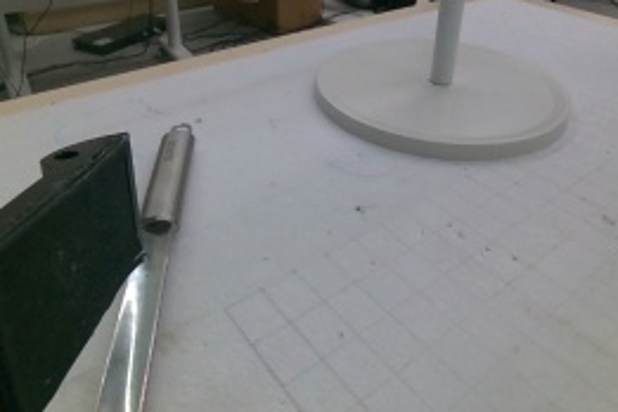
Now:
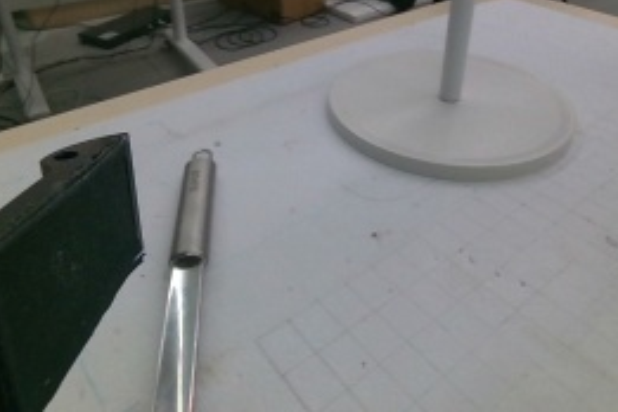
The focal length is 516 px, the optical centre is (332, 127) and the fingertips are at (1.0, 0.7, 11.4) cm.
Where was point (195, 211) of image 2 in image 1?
[168, 179]
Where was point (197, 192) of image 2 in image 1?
[172, 162]
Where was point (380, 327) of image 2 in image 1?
[360, 299]
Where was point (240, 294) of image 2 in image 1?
[211, 263]
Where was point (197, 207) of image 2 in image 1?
[171, 175]
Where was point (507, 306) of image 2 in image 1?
[498, 280]
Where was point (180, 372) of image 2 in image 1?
[138, 339]
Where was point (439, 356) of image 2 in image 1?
[423, 328]
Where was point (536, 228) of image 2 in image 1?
[529, 206]
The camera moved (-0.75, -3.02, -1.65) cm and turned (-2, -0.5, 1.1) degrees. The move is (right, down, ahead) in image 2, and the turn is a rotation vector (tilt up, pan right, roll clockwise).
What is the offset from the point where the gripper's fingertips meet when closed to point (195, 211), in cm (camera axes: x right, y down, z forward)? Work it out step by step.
In image 1: (168, 179)
Lens distortion: small
With the camera's turn undone = (168, 179) rotated by (2, 0.5, -1.1) degrees = (174, 164)
Disparity in y = 164 − 211 = -47 px
Pixels from centre = 164 − 127 = 37 px
Depth = (focal length × move down − pixels from centre × move ahead) ÷ disparity = (516 × (-3.02) − 37 × (-1.65)) ÷ (-47) = (-1558.32 − (-61.05)) ÷ (-47) = -1497.27 ÷ (-47) = 31.9 cm
Right of the camera = (x − centre x) × depth ÷ focal length = (195 − 332) × 31.9 ÷ 516 = -8.5 cm
Down from the camera = (y − centre y) × depth ÷ focal length = (211 − 127) × 31.9 ÷ 516 = 5.2 cm
From the fingertips = (right, down, depth) − fingertips = (-8.5, 5.2, 31.9) − (1.0, 0.7, 11.4) = (-9.5, 4.5, 20.5) cm
Is that point where the fingertips would close? no
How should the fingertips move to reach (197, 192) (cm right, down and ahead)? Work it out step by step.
In image 1: (172, 162)
Lens distortion: small
With the camera's turn undone = (172, 162) rotated by (2, 0.5, -1.1) degrees = (178, 147)
Disparity in y = 147 − 192 = -45 px
Pixels from centre = 147 − 127 = 20 px
Depth = (focal length × move down − pixels from centre × move ahead) ÷ disparity = (516 × (-3.02) − 20 × (-1.65)) ÷ (-45) = (-1558.32 − (-33)) ÷ (-45) = -1525.32 ÷ (-45) = 33.9 cm
Right of the camera = (x − centre x) × depth ÷ focal length = (197 − 332) × 33.9 ÷ 516 = -8.9 cm
Down from the camera = (y − centre y) × depth ÷ focal length = (192 − 127) × 33.9 ÷ 516 = 4.3 cm
From the fingertips = (right, down, depth) − fingertips = (-8.9, 4.3, 33.9) − (1.0, 0.7, 11.4) = (-9.9, 3.6, 22.5) cm
Is that point where the fingertips would close? no
